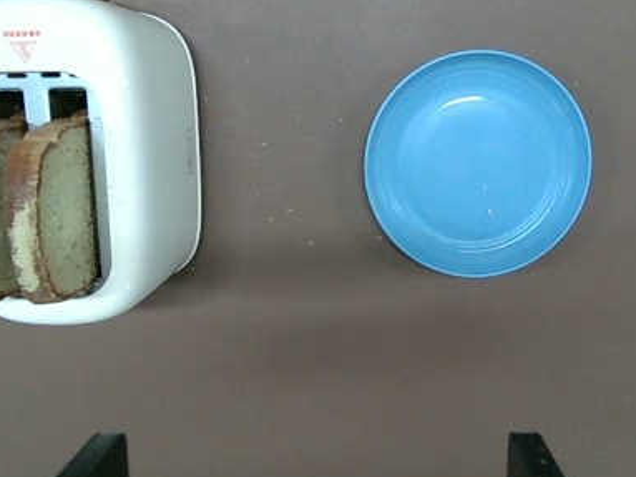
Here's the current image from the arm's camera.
Please work out how wide the blue plate seen at (479, 145) is. Give it in metres. Return JSON.
=> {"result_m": 0.198}
